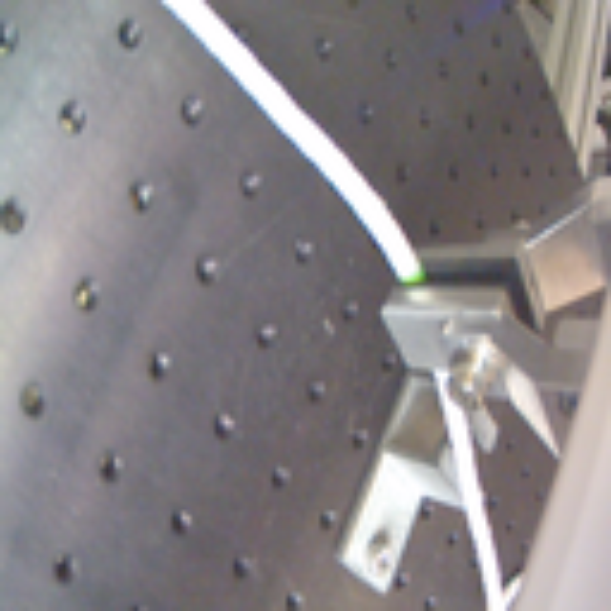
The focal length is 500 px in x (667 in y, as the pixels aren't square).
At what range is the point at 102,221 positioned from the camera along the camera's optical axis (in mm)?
125

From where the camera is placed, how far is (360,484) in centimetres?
18.1

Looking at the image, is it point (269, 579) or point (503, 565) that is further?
point (503, 565)

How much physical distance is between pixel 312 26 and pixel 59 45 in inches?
3.45

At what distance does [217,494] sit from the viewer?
0.478ft

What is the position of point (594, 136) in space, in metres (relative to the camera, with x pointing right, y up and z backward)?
(0.435, 0.188, -0.648)

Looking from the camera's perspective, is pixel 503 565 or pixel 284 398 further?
pixel 503 565

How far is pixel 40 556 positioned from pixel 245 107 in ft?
0.375

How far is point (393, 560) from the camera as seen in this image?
0.189 m

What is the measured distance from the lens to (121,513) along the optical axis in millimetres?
127

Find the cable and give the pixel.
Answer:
[312, 145]

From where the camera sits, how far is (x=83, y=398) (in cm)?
12.2

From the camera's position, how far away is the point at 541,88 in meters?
0.273

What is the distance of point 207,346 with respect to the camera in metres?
0.144

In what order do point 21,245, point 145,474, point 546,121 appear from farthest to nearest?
point 546,121 > point 145,474 > point 21,245

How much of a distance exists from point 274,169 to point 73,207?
0.064m

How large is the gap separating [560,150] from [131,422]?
0.282 metres

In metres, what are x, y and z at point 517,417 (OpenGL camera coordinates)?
(0.116, -0.045, -0.249)
